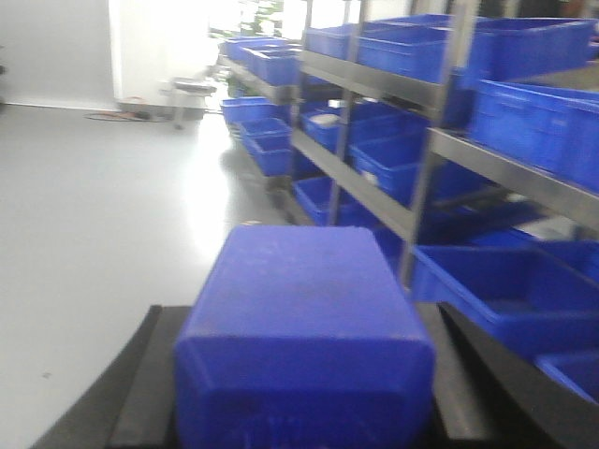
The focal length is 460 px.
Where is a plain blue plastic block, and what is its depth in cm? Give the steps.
Location: (298, 355)
Endpoints: (179, 337), (428, 337)
Size in pixels = 428 - 179 = 249 px
Real size ≈ 4.0 cm
Distance from the camera = focal length * real size / size in pixels = 460 * 4.0 / 249 = 7.4 cm
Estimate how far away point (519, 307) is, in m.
1.295
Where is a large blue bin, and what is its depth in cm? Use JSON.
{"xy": [313, 191], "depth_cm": 253.8}
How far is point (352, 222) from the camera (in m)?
2.136
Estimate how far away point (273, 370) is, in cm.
7.3
